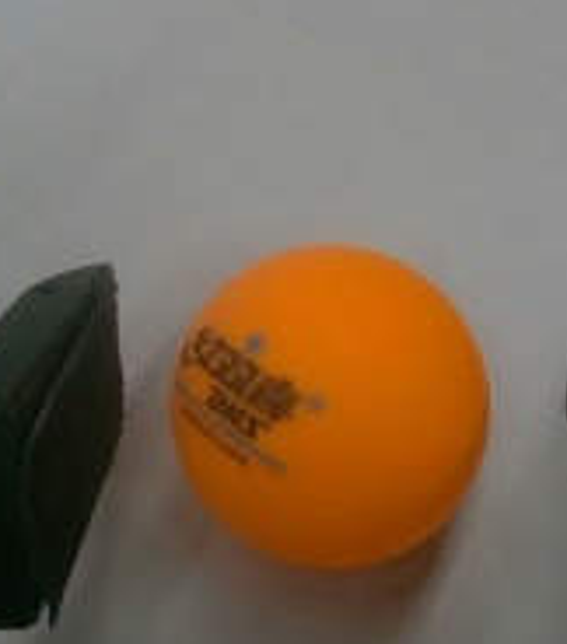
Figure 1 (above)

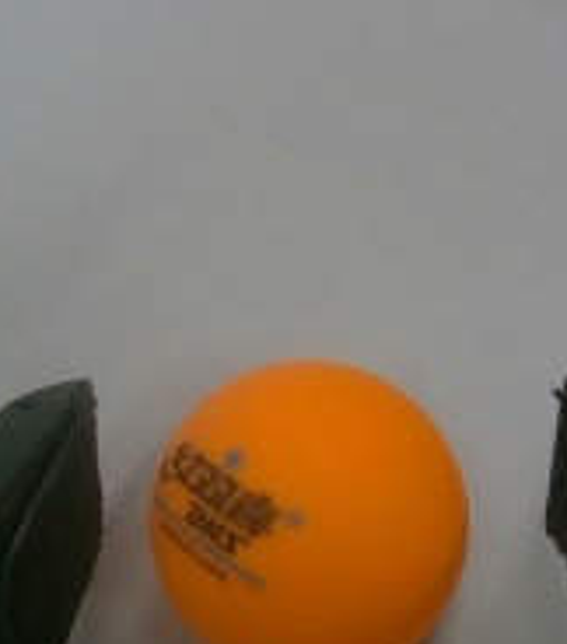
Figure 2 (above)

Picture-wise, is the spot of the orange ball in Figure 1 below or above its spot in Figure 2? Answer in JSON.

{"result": "above"}

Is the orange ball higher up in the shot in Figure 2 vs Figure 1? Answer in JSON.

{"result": "no"}

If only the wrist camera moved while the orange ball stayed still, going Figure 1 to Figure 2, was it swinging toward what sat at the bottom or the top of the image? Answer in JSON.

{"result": "the top"}

